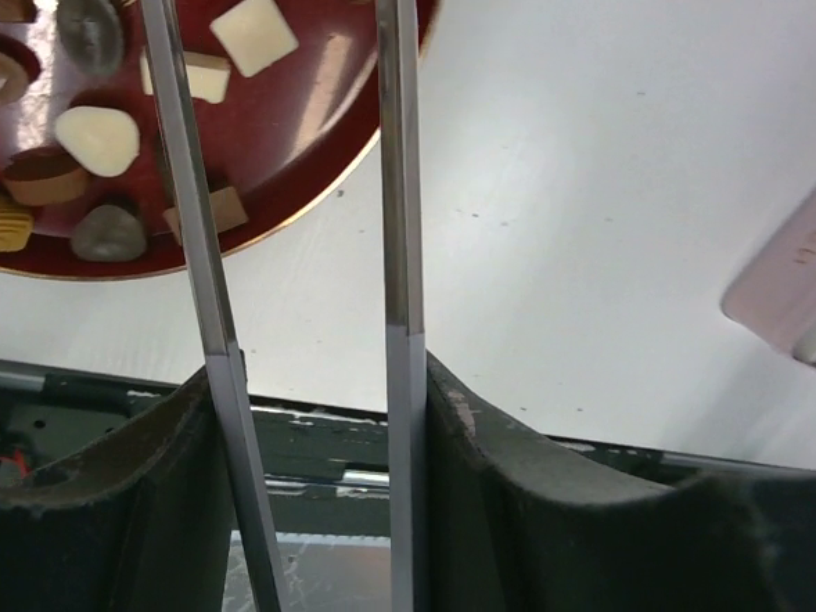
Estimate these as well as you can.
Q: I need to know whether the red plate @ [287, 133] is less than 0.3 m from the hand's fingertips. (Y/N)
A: Y
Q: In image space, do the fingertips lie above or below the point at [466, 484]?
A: above
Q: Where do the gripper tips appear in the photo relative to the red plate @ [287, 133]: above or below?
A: below
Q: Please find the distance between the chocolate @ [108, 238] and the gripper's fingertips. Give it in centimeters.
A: 17 cm
